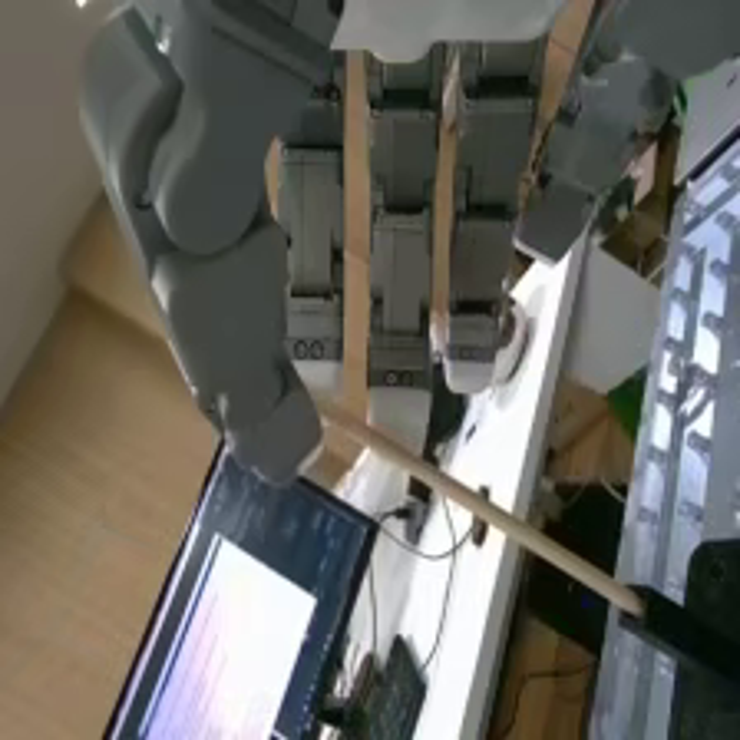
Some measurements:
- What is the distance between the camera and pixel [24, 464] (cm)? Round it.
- Approximately 230cm.
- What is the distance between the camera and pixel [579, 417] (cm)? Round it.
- That's 193cm.
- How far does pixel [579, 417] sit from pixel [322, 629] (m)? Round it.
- The distance is about 1.51m.
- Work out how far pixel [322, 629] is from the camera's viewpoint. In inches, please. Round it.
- Roughly 31in from the viewpoint.
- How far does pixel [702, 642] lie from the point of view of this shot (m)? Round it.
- It's 0.13m away.
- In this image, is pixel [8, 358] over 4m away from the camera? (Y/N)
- N
